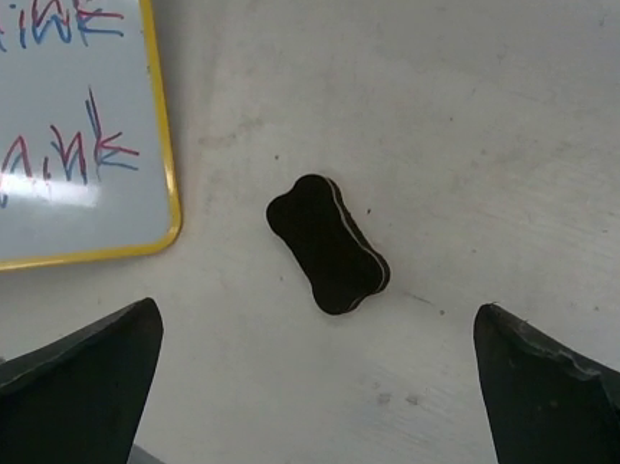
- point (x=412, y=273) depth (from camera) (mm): 290
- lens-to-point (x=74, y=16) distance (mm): 327
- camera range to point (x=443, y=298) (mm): 284
